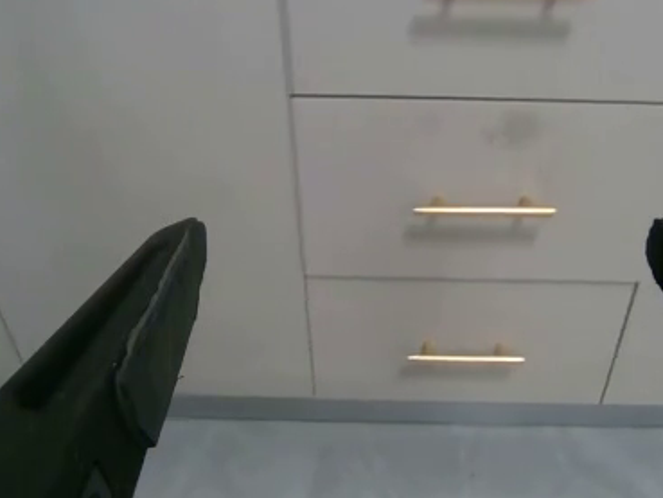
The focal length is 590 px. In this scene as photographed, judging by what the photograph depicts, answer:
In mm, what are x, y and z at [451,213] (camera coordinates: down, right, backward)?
(-40, 134, -644)

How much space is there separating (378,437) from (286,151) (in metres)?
0.469

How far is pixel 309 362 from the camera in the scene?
821 millimetres

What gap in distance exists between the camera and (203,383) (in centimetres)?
88.2

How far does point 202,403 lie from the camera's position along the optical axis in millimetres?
911

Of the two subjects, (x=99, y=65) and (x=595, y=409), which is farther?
(x=595, y=409)

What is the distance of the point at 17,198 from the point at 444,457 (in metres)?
0.644

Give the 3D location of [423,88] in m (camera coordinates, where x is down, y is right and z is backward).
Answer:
(-0.157, 0.091, -0.571)

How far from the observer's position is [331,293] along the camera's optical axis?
0.739m

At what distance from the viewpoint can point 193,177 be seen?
658mm

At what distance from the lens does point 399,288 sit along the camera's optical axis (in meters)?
0.723

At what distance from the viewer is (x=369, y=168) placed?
62.8 centimetres

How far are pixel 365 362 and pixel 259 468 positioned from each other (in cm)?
21.6

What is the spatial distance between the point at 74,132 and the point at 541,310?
1.883 feet

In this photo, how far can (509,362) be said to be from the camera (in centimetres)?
77.6

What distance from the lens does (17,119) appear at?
63.9cm

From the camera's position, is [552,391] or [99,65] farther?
[552,391]

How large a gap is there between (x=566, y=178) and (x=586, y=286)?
0.158 m

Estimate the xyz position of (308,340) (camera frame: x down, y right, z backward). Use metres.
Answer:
(0.122, -0.029, -0.792)

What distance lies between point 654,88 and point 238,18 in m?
0.404
